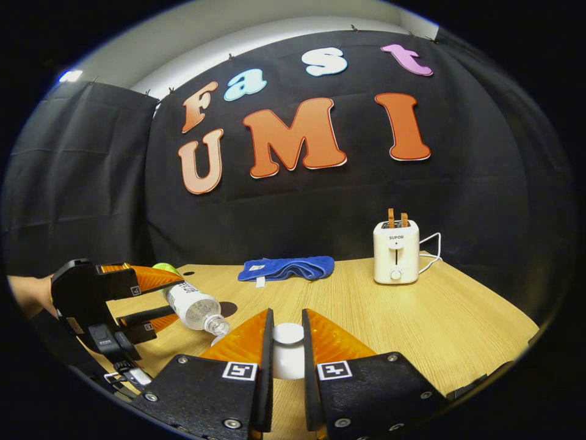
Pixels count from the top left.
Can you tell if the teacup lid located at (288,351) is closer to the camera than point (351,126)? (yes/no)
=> Yes
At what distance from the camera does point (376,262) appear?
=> 45.5 centimetres
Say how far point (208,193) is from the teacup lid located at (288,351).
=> 83.9 centimetres
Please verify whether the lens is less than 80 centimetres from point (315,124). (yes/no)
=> Yes
